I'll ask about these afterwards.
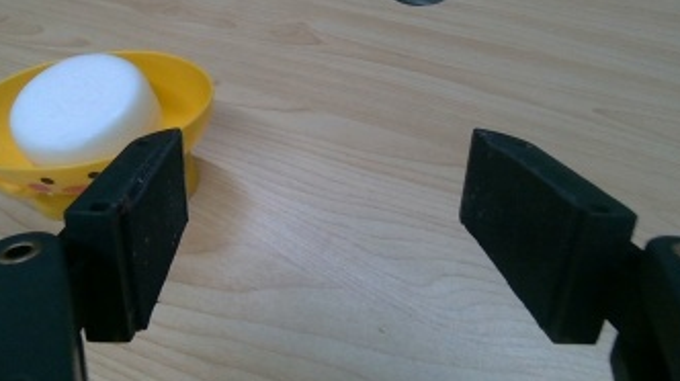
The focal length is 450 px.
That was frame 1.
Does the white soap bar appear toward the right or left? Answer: left
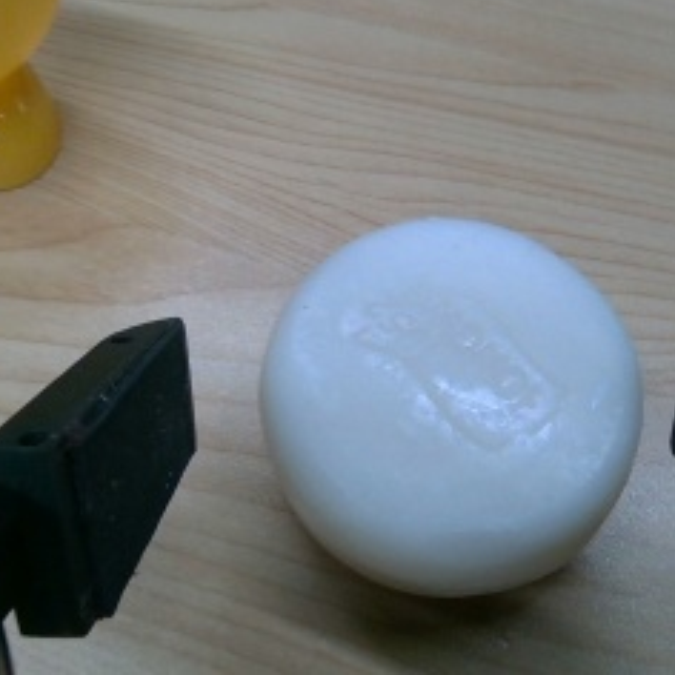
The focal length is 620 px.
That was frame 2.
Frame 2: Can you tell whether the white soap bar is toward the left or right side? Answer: right
